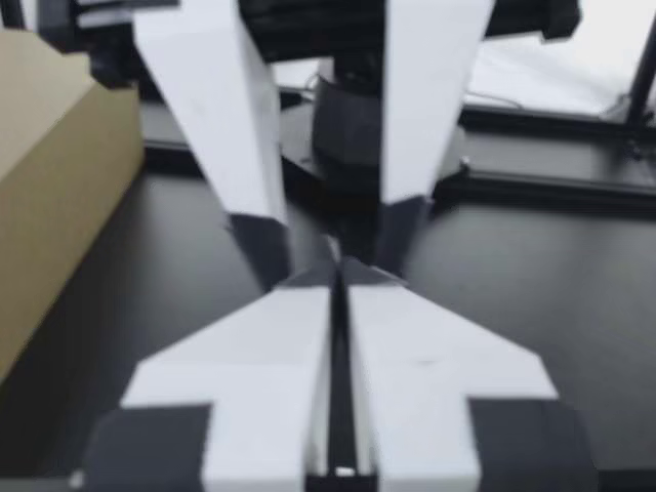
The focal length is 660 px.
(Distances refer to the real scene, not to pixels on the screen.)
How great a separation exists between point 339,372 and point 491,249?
206 mm

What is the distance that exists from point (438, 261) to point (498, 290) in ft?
0.187

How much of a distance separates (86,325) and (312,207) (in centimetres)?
23.1

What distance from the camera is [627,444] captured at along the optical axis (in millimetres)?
421

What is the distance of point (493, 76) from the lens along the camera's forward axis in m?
0.873

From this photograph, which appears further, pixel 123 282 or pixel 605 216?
pixel 605 216

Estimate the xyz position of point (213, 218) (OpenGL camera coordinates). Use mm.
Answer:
(-120, 21, -586)

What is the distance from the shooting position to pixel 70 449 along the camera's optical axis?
385 mm

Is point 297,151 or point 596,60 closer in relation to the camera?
point 297,151

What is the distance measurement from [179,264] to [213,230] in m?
0.054

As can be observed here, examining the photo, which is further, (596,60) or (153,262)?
(596,60)

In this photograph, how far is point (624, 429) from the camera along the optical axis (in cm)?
43.0

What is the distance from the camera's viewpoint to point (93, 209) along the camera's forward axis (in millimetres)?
535

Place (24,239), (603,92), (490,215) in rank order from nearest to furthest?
(24,239) < (490,215) < (603,92)

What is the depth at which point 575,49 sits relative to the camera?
859mm

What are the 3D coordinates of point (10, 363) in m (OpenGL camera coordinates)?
(-0.219, -0.079, -0.425)

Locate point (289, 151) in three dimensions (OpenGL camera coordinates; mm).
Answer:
(-58, 90, -646)

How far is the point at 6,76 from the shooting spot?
497 mm

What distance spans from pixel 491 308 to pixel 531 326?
0.110ft

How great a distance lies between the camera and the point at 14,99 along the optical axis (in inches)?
18.40

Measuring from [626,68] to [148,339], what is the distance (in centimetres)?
67.9

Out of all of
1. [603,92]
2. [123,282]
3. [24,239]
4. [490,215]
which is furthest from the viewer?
[603,92]

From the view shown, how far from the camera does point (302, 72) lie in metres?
0.866
